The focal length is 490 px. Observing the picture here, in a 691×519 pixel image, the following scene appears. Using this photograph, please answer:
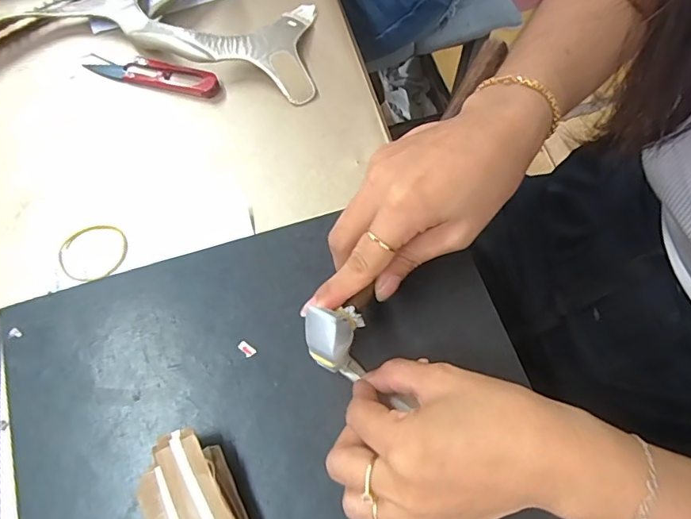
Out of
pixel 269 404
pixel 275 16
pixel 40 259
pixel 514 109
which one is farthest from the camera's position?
pixel 275 16

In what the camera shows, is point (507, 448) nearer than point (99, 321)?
Yes

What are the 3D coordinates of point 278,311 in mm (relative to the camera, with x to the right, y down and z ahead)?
(-43, 34, 321)

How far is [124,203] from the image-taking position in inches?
14.88

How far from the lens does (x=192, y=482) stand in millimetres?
259

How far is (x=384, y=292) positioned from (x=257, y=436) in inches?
4.55

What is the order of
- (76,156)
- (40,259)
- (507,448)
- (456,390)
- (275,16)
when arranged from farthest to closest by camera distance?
1. (275,16)
2. (76,156)
3. (40,259)
4. (456,390)
5. (507,448)

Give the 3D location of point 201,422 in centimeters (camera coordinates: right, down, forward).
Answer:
(-8.6, 9.7, 29.7)

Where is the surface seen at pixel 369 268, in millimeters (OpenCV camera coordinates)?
(13, 5, 257)

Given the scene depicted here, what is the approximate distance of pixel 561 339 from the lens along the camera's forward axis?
1.353ft

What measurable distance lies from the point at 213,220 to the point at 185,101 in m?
0.115

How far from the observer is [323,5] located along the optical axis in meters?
0.450

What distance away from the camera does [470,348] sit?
12.17 inches

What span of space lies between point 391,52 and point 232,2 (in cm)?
29.5

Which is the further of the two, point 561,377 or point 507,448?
point 561,377

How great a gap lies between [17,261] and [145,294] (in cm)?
11.0

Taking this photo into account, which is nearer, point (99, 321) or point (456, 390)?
point (456, 390)

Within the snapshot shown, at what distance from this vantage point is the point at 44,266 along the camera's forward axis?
1.170ft

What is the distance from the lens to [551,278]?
0.416 meters

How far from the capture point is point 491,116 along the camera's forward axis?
26.6 cm

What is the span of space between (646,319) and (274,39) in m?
0.374

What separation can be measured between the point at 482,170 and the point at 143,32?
0.325 metres

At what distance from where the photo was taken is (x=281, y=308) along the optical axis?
32.1cm
